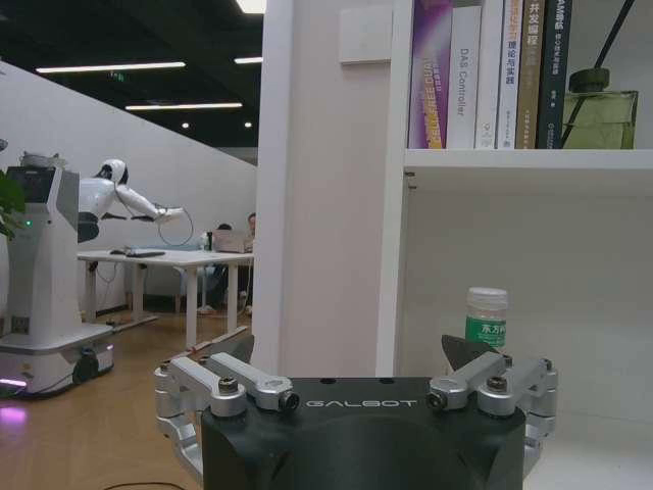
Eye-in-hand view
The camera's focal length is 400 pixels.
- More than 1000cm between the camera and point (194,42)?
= No.
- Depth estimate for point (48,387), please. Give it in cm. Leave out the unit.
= 216.8
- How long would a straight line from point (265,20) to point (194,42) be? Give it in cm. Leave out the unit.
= 542.7
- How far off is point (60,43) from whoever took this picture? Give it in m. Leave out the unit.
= 5.797
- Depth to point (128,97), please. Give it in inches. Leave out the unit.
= 267.5
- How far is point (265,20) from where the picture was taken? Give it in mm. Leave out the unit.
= 690
